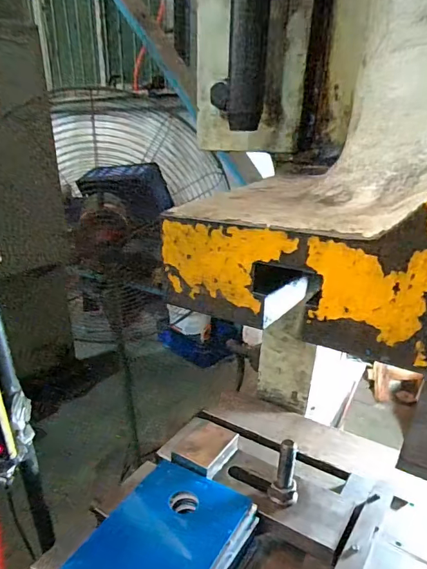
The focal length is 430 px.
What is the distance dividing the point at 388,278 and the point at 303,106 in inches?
11.67

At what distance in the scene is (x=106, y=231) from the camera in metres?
1.289

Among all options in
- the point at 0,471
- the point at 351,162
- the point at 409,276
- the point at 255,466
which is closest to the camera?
the point at 409,276

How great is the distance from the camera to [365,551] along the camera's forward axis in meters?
0.480

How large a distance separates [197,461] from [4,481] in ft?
0.836

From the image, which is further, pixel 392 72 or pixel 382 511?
pixel 382 511

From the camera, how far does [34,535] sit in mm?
641

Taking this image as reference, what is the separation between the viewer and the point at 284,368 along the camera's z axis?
83.4 cm

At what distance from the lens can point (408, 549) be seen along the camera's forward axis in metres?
0.491

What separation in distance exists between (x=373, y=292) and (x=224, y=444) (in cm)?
46.1

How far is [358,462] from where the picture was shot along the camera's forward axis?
703mm

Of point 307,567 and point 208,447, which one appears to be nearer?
point 307,567

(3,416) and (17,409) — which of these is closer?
(3,416)

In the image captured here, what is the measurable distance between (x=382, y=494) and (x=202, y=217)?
511mm

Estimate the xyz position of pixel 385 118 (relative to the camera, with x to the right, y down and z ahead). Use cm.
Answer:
(9.1, -8.6, 26.0)

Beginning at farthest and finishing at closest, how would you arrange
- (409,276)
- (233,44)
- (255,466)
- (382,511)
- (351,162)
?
(255,466)
(382,511)
(233,44)
(351,162)
(409,276)

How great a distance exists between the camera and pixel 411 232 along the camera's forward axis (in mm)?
210

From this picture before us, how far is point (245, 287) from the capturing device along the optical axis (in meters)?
0.264

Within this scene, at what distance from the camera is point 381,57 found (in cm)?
25.8

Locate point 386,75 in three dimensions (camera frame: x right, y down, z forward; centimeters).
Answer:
(8.9, -10.6, 25.7)

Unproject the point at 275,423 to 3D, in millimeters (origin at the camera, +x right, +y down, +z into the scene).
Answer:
(115, 266, 785)

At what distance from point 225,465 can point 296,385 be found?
279 millimetres

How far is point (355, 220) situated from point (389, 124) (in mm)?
59
